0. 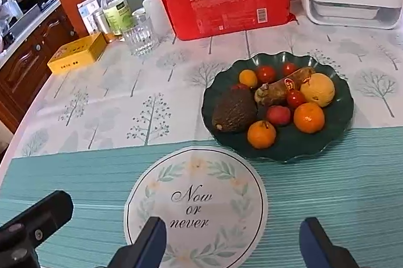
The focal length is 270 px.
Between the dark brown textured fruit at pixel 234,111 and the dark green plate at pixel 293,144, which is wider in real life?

The dark green plate

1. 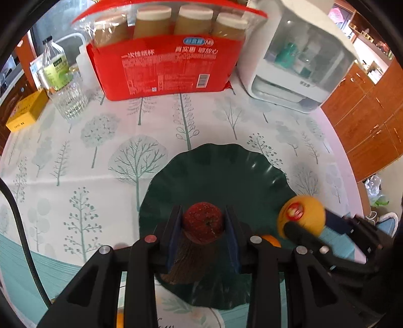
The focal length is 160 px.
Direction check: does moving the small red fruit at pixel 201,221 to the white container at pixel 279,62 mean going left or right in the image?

Right

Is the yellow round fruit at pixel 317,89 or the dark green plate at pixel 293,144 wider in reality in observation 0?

The dark green plate

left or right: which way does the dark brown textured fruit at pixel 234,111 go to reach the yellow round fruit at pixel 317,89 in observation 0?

Right

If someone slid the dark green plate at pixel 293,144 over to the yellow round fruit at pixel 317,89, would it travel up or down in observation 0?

Up

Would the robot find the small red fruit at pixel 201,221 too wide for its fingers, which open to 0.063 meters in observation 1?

No

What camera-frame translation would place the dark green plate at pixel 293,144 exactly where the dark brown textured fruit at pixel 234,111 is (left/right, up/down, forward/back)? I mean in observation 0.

Left by 0.082 meters, then up by 0.046 meters, then back by 0.005 meters

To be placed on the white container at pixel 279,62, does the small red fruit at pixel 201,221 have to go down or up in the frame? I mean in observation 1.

Up

